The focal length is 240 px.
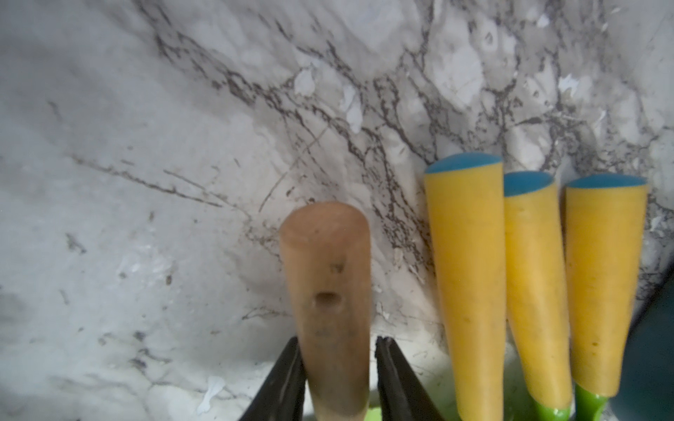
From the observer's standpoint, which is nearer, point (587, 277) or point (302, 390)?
point (302, 390)

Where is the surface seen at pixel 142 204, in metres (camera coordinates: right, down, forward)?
(-0.061, -0.003, 0.073)

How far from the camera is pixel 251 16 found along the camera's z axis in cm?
7.0

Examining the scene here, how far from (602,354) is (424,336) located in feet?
0.288

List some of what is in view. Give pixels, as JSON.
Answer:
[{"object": "wooden-handled shovel", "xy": [328, 292]}]

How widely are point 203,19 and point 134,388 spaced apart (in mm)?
116

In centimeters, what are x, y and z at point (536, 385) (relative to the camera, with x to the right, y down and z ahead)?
(9.1, 7.4, 10.9)

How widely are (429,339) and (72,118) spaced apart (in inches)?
6.01

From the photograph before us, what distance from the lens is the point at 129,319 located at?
78 millimetres

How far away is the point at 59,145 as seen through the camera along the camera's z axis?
0.065 metres

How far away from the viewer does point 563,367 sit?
0.340ft

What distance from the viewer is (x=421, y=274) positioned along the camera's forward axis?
0.351ft

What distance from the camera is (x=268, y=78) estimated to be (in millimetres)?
75

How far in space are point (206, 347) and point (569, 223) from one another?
0.171 metres

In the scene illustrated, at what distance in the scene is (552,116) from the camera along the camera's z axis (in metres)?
0.109

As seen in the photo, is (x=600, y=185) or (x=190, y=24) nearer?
(x=190, y=24)

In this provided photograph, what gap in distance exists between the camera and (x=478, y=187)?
0.075m
